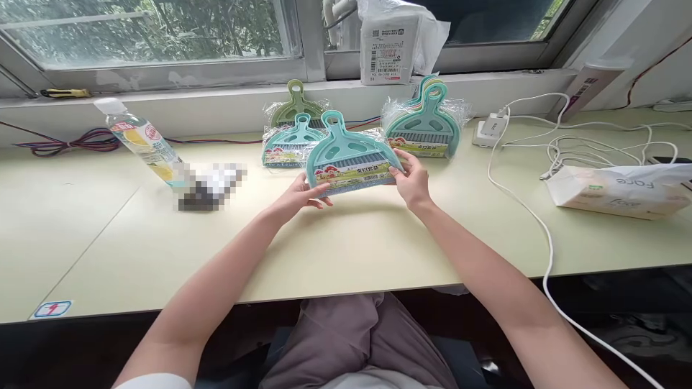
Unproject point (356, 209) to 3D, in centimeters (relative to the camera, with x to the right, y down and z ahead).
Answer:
(1.9, 3.8, 41.9)

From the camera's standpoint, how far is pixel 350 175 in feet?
1.338

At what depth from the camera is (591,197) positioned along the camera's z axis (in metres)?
0.403

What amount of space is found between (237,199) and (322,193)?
20.5cm

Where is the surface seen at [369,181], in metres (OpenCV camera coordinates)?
(0.041, -0.031, 0.411)

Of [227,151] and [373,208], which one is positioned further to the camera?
[227,151]

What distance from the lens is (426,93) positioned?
1.483 feet

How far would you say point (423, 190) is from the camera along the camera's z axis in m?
0.370

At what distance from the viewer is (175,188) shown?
459mm

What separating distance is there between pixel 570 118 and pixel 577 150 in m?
0.210

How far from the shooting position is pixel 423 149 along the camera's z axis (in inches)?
21.50

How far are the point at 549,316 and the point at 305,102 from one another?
0.671 m

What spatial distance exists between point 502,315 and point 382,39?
2.253 feet

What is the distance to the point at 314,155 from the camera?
41.3 centimetres

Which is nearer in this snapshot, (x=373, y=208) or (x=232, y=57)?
(x=373, y=208)

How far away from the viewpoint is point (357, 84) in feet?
2.007

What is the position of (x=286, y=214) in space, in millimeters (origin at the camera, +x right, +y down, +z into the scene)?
(-91, 40, 345)

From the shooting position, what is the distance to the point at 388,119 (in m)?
0.543

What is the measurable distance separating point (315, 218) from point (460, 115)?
418mm

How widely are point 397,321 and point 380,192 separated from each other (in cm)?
33.7
